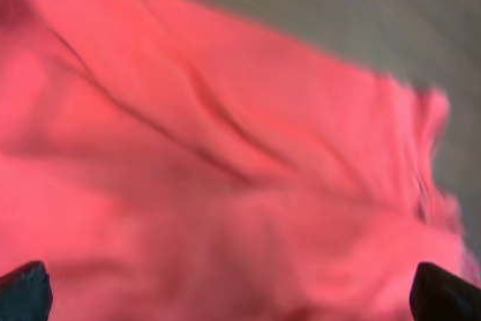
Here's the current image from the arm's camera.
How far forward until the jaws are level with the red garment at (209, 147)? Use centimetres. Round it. Approximately 15 cm
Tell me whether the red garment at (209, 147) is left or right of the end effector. Left
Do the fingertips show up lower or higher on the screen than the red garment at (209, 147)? Lower
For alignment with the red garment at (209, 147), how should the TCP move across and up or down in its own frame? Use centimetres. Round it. Left: 2 cm, then down: 3 cm
